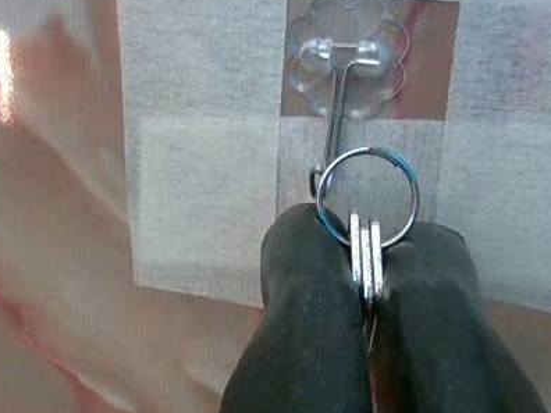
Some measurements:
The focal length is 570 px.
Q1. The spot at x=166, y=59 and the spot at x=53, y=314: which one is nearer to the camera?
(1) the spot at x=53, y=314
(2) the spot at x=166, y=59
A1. (2) the spot at x=166, y=59

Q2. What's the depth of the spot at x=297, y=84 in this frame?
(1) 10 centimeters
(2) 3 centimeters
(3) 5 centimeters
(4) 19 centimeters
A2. (1) 10 centimeters

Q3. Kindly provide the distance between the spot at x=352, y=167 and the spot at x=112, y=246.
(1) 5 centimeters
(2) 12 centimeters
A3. (1) 5 centimeters

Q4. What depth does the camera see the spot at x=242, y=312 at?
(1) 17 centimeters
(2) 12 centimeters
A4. (2) 12 centimeters

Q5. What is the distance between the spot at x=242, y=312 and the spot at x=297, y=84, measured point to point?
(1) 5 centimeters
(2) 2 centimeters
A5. (1) 5 centimeters

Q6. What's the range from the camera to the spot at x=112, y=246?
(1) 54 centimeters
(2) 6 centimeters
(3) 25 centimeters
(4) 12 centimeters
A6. (4) 12 centimeters

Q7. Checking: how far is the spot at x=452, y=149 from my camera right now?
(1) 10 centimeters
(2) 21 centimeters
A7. (1) 10 centimeters

